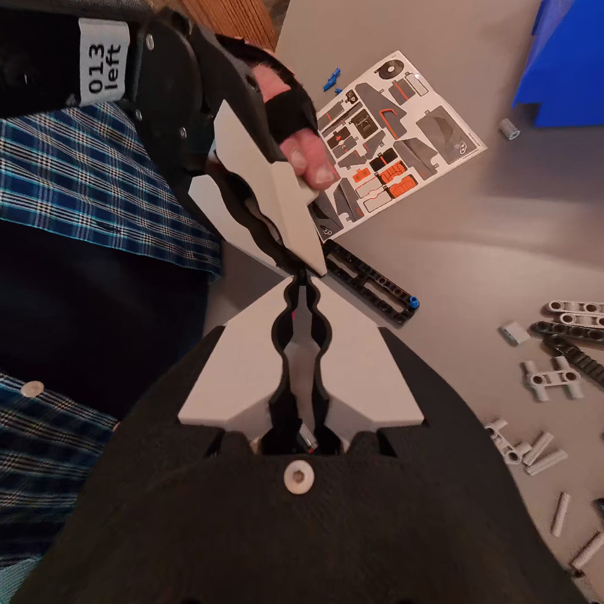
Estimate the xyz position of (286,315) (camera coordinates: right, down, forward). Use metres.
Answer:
(-0.006, 0.005, 0.101)

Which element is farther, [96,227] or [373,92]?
[373,92]

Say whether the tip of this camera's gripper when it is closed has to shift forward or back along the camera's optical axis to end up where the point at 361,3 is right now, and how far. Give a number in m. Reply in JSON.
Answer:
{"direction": "forward", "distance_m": 0.154}

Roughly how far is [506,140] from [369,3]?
0.258 m

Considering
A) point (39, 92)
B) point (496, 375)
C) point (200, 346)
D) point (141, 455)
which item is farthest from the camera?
point (496, 375)

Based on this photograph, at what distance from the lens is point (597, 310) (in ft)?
0.503

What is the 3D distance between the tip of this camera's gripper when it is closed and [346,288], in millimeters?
90

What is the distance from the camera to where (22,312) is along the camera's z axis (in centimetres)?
17.5

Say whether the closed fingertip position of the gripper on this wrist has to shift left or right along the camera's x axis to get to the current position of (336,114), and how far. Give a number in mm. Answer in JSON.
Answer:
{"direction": "right", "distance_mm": 38}

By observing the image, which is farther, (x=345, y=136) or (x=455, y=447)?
(x=345, y=136)

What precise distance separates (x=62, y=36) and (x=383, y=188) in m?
0.224

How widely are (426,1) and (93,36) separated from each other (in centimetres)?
33.3

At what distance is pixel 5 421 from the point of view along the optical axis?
0.543 ft

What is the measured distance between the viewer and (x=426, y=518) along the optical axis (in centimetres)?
4.4

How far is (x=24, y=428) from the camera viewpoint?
0.571 ft

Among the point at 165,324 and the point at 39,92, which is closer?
the point at 39,92

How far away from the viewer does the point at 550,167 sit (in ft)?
0.613

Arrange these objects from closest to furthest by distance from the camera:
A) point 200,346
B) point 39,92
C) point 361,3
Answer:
point 200,346, point 39,92, point 361,3

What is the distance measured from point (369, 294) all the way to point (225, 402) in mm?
173

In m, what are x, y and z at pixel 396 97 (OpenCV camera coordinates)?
(0.095, -0.206, 0.255)

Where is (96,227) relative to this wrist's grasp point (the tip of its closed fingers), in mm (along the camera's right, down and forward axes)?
(-168, -46, 54)

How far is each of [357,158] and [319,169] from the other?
4.79 inches

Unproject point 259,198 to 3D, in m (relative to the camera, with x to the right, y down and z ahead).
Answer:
(-0.024, -0.058, 0.142)

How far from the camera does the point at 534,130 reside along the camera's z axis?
19.7 cm

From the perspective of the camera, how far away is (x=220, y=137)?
139mm

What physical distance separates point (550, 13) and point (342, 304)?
0.232 meters

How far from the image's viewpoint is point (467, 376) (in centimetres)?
18.0
